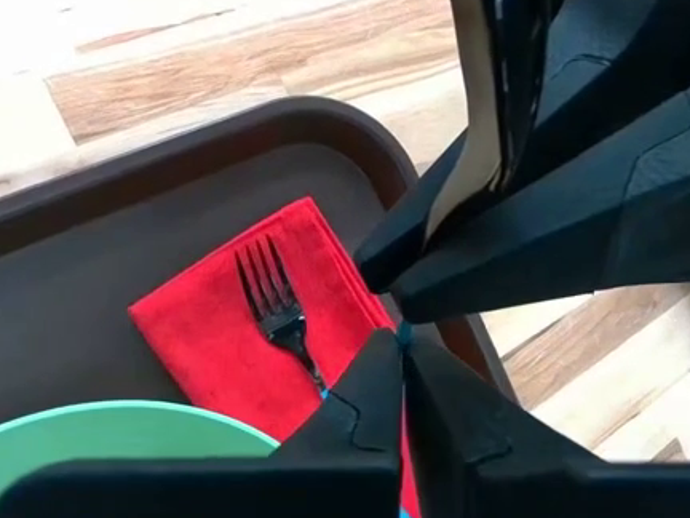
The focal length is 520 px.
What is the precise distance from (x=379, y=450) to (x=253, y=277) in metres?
0.229

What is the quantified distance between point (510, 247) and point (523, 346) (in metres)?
0.290

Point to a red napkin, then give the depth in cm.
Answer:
(222, 336), 27.7 cm

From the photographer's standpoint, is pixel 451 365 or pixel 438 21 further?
pixel 438 21

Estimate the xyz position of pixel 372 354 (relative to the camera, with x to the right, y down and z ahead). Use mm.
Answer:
(5, 17, 92)

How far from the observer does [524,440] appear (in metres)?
0.062

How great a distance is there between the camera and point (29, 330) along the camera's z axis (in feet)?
0.827

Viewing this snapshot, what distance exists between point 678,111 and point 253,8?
0.929 ft

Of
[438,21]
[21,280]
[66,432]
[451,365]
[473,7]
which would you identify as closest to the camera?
[473,7]

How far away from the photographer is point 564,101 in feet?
0.279

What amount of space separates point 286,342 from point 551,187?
22.5cm

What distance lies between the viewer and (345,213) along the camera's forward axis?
311 mm

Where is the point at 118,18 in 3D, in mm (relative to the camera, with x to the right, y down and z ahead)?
(-121, -129, 282)

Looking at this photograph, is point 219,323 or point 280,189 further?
point 280,189

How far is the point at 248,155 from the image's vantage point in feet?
0.959

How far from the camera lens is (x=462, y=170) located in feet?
0.268

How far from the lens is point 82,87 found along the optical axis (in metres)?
0.273

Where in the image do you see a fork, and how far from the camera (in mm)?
(273, 302), 286 mm

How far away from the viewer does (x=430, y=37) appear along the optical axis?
344mm
